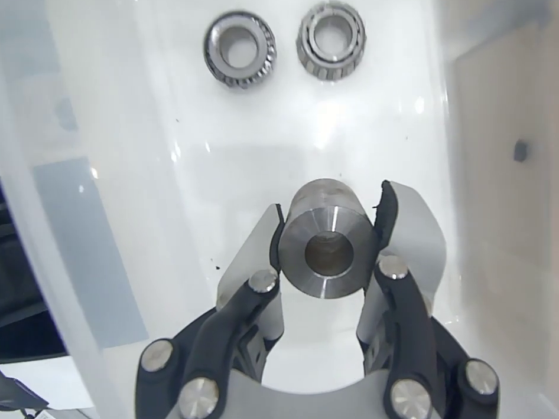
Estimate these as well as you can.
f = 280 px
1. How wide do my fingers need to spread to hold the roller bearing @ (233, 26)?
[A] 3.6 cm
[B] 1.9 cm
[A]
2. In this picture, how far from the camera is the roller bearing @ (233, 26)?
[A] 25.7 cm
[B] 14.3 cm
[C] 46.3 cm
[B]
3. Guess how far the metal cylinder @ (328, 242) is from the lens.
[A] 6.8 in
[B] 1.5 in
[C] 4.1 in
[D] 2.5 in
[C]
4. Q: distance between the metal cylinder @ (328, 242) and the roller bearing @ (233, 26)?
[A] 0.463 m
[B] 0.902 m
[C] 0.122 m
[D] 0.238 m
[C]
